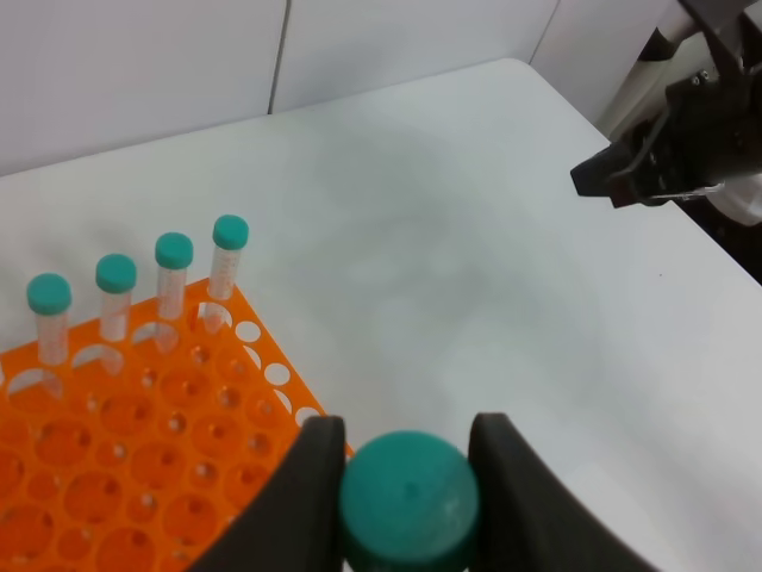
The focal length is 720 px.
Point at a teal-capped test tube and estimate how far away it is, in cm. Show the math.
Location: (410, 508)
Edges: (339, 501), (480, 501)
Size in pixels = 480 - 339 = 141 px
True size ≈ 2.1 cm
Distance from the camera = focal length · true size / size in pixels = 720 · 2.1 / 141 = 10.7 cm
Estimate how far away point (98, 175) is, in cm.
54.8
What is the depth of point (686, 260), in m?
0.688
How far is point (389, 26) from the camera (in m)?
0.654
